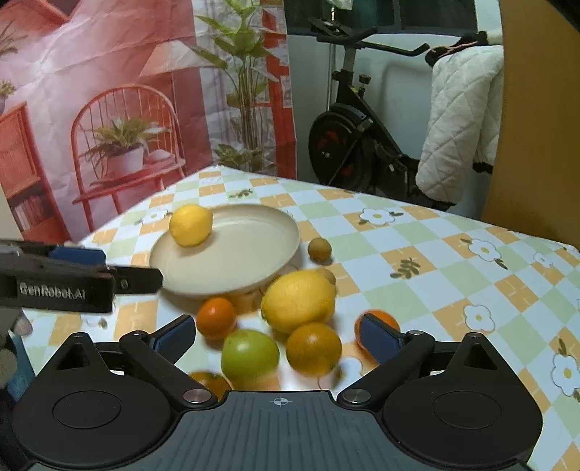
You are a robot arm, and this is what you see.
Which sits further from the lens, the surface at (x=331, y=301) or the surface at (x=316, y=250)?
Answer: the surface at (x=316, y=250)
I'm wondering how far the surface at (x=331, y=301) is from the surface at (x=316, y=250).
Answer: 10.2cm
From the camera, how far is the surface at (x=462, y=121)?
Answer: 52.2cm
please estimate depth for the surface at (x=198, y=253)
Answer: 35.1cm
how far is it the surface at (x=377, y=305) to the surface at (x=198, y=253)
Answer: 23.3cm
